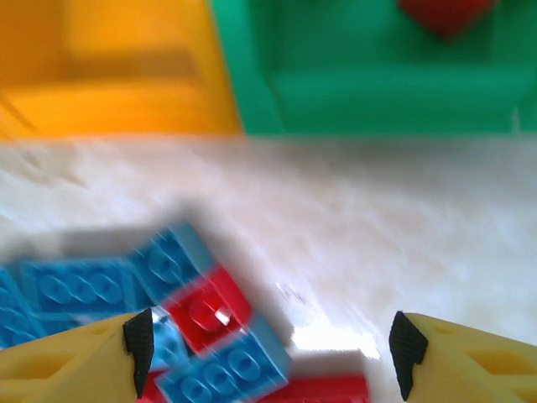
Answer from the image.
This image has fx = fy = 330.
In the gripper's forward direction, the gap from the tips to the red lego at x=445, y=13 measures 87 millimetres.
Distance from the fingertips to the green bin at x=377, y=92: 92 millimetres.
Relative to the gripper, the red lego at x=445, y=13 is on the right.
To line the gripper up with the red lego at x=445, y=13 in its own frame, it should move 73 millimetres right and 85 millimetres up.
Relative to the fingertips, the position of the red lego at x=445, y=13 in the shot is higher.
